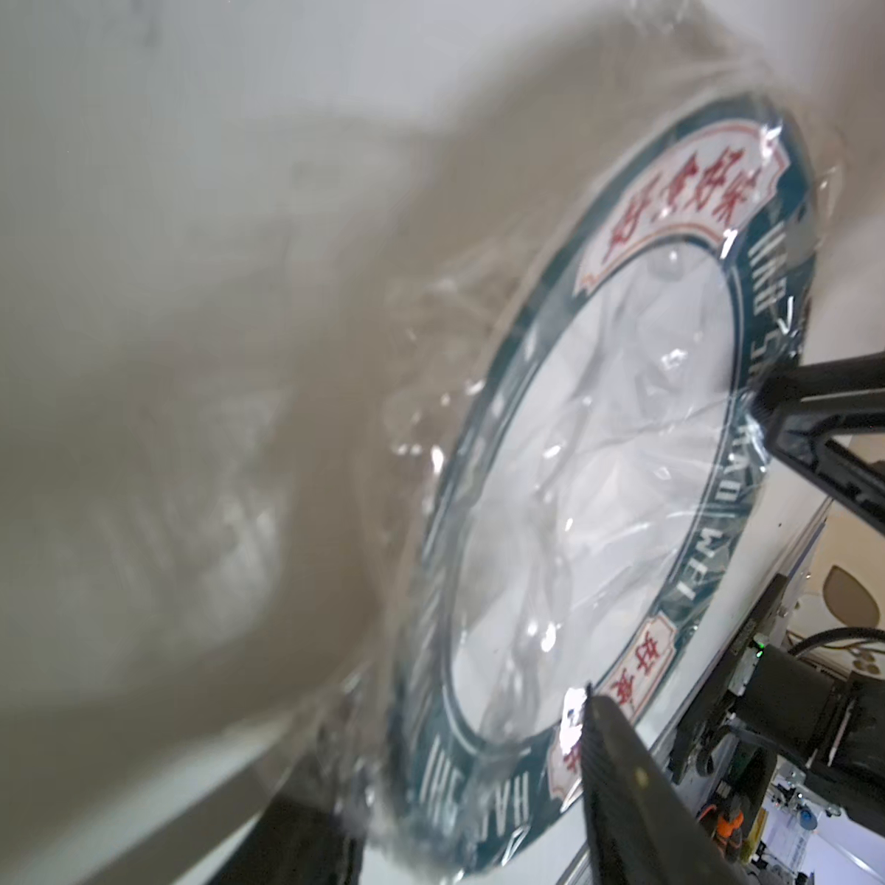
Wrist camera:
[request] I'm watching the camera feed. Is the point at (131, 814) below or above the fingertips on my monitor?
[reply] Below.
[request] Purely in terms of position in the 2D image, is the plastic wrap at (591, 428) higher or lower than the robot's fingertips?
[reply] Higher.
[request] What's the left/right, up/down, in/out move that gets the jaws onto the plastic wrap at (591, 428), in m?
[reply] 0.024 m to the right, 0.042 m up, 0.034 m forward.
